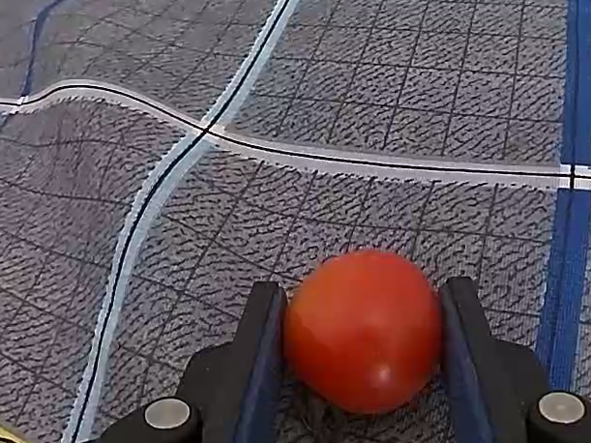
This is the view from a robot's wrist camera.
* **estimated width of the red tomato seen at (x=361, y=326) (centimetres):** 3.0
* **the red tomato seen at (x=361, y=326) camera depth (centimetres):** 10.3
